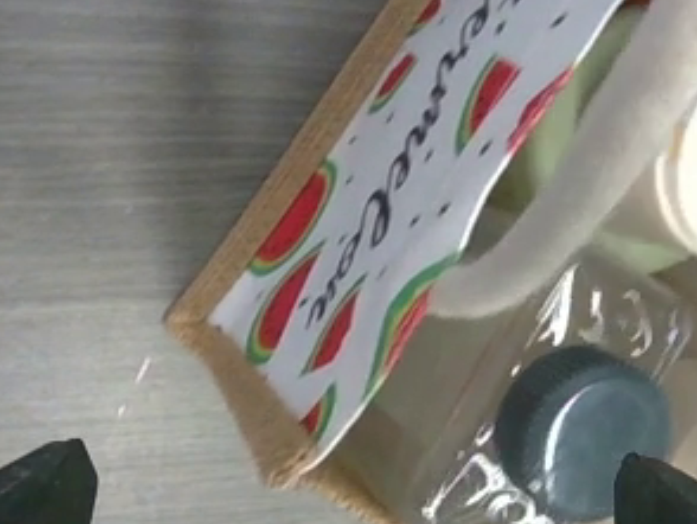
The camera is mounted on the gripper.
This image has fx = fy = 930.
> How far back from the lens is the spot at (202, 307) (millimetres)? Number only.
329
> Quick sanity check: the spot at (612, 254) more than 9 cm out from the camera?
Yes
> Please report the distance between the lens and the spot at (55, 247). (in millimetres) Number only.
318
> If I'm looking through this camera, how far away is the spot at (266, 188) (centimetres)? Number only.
33.3
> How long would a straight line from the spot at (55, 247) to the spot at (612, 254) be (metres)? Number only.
0.193
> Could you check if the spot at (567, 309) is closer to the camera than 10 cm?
No
